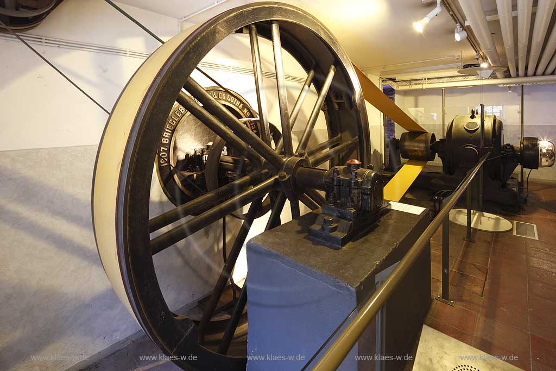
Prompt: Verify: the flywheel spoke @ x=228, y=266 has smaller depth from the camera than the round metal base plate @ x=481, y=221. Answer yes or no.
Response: Yes

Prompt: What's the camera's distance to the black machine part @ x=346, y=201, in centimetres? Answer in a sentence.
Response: The black machine part @ x=346, y=201 has a depth from the camera of 167.7 centimetres.

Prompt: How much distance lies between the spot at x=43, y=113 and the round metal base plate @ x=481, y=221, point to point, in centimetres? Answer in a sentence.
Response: From the spot at x=43, y=113 to the round metal base plate @ x=481, y=221 it is 412.3 centimetres.

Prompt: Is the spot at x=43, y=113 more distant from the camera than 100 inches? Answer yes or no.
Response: No

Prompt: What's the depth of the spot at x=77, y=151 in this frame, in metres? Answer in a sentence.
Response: The spot at x=77, y=151 sits 2.173 metres from the camera.

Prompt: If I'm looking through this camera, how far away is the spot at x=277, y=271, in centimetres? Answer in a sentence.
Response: The spot at x=277, y=271 is at a depth of 155.9 centimetres.

